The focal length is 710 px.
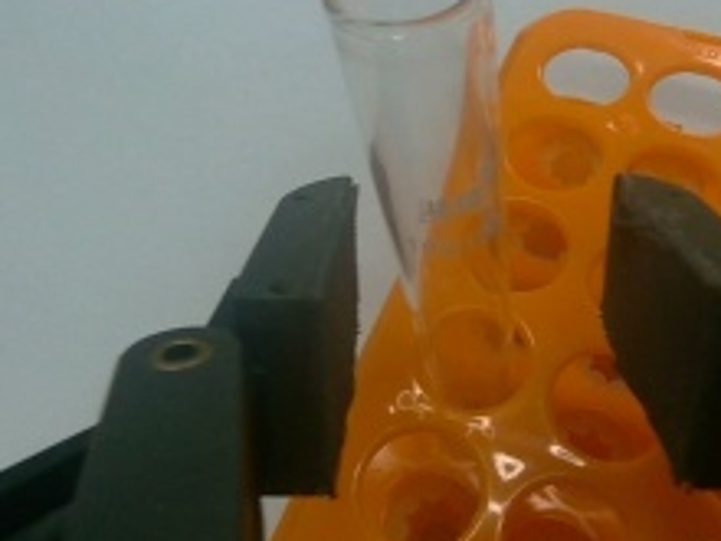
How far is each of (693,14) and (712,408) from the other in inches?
7.08

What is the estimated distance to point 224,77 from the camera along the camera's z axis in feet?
0.72

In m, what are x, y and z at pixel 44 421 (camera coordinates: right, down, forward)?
(-0.072, 0.034, 0.172)

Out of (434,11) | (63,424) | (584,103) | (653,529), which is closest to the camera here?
(434,11)

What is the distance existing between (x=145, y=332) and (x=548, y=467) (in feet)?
0.36

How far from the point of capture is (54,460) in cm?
7.1

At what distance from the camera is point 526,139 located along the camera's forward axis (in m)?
0.14

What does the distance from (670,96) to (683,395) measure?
0.09 metres

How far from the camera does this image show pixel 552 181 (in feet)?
0.44

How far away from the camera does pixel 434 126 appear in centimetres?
6.8

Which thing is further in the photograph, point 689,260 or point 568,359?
point 568,359

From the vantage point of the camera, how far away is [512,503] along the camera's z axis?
0.10 metres

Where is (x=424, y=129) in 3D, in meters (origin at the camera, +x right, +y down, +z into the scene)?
(0.006, -0.014, 0.069)

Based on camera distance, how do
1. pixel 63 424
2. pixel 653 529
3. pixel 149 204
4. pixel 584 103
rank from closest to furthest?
pixel 653 529, pixel 584 103, pixel 63 424, pixel 149 204

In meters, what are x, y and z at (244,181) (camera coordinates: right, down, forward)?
(-0.031, -0.025, 0.200)

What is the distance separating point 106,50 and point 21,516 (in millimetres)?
195

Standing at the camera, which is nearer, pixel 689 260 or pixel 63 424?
pixel 689 260

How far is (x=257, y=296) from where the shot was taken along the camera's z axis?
75 millimetres

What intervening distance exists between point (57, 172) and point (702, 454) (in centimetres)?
18.8

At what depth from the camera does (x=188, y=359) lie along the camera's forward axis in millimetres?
74

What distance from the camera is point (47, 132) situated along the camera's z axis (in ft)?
0.72

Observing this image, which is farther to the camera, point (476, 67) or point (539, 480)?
point (539, 480)

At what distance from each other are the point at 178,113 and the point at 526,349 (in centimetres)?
14.2
